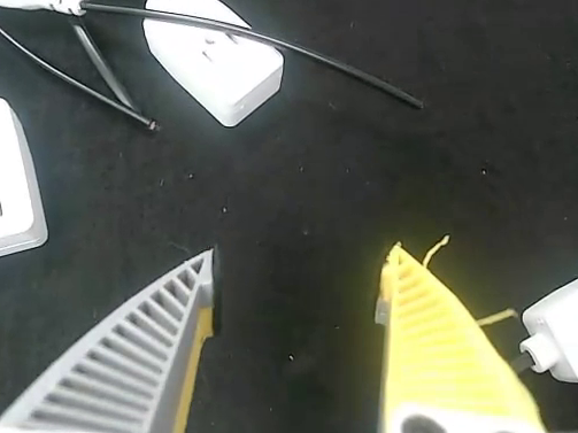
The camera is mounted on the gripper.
Input: checking depth order, the spot at pixel x=484, y=8 or the spot at pixel x=12, y=250 nearer the camera? Tell me briefly.
Output: The spot at pixel x=12, y=250, by the look of it.
Input: Please tell me whether the spot at pixel x=542, y=107 or the spot at pixel x=470, y=366 is farther from the camera. Answer in a sentence.
Output: The spot at pixel x=542, y=107 sits farther back.
Input: How much more distant from the viewpoint is the spot at pixel x=540, y=253 than the spot at pixel x=4, y=240 (cm)? Roughly is fine. Answer in a sentence.
Output: The gap is 5 centimetres.
Input: Between the spot at pixel x=12, y=250 and the spot at pixel x=28, y=137, how far is it (cm)? Roughly is fine. Tell me briefly.
Output: Around 4 centimetres, point to point.
Input: please estimate depth for the spot at pixel x=28, y=137
Give it in cm. Roughly is fine. Tell me briefly.
Output: 18 centimetres.
Input: Say how far the spot at pixel x=4, y=240 is from the spot at pixel x=484, y=8. Give it in cm. Roughly is fine. Tell me briefly.
Output: Best guess: 21 centimetres.
